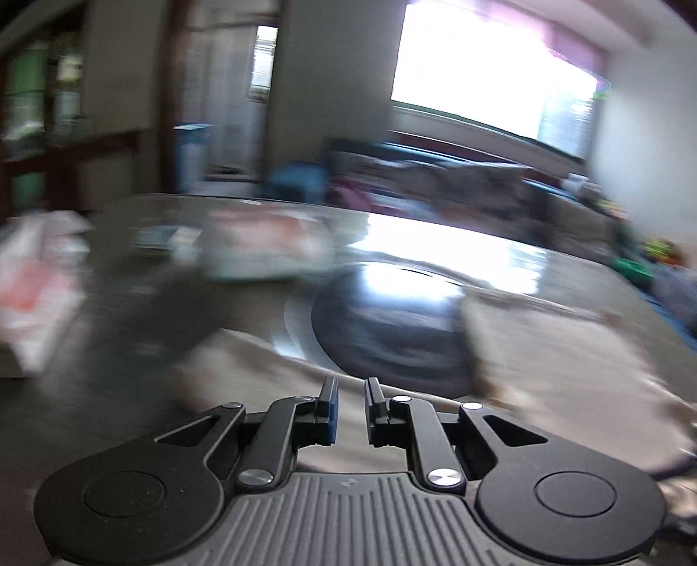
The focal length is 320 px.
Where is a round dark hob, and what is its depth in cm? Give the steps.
Pixel: (386, 321)
Endpoints: (312, 306), (465, 341)
Size in pixels = sqrt((465 - 312)^2 + (341 - 306)^2) = 157 px
Physical size: about 15.7 cm
Distance = focal length * physical size / size in pixels = 320 * 15.7 / 157 = 32.0 cm
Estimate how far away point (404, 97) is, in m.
2.28
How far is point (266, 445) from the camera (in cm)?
7.7
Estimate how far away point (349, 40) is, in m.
1.47
